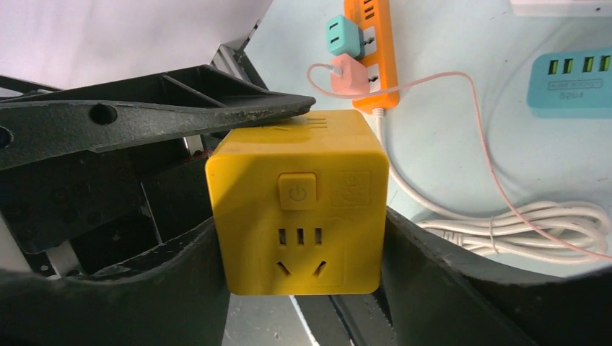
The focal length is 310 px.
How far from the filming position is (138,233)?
170mm

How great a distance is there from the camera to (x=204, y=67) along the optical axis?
0.536ft

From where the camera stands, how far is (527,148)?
28.8 cm

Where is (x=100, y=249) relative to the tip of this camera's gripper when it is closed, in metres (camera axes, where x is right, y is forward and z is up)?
(-0.107, 0.009, -0.021)

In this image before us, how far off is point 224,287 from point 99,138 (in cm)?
7.4

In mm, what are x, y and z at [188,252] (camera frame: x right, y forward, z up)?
(-34, 86, -22)

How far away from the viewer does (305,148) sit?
0.330ft

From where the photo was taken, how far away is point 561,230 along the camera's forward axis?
0.25m

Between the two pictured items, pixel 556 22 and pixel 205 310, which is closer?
pixel 205 310

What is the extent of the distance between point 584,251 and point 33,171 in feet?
1.12

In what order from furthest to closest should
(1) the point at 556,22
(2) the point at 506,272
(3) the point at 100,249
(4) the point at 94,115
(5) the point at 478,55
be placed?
(5) the point at 478,55 → (1) the point at 556,22 → (3) the point at 100,249 → (4) the point at 94,115 → (2) the point at 506,272

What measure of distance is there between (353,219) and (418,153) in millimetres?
279

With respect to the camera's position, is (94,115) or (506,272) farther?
(94,115)

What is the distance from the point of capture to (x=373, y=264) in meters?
0.11

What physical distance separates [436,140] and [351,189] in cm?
27.9

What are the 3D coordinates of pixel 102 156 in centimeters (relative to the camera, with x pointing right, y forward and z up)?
(-9.4, 14.1, 0.8)

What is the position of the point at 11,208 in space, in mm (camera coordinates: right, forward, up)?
(-116, 120, -13)

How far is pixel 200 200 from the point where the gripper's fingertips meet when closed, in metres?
0.07

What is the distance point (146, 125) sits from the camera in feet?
0.39

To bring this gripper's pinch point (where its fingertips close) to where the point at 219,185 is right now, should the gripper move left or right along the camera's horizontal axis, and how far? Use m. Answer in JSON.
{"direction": "left", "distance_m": 0.029}

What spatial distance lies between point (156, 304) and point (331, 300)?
1.266 ft

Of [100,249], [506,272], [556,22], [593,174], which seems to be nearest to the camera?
[506,272]

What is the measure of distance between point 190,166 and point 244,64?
48.1 cm

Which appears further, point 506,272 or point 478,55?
point 478,55

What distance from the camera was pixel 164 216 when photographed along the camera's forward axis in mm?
167

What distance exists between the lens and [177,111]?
0.12 metres

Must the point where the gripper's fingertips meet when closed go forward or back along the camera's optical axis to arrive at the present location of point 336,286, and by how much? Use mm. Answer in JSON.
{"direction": "back", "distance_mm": 33}
